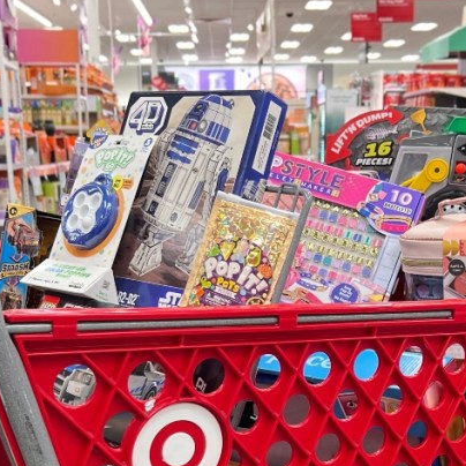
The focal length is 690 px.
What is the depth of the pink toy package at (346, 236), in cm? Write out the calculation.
Endpoints: (277, 152), (388, 299)
Physical span ~ 34.2 cm
Span in the image = sqrt((388 - 277)**2 + (299 - 152)**2) = 184 px
Distance = focal length * physical span / span in the image = 690 * 34.2 / 184 = 128.3 cm
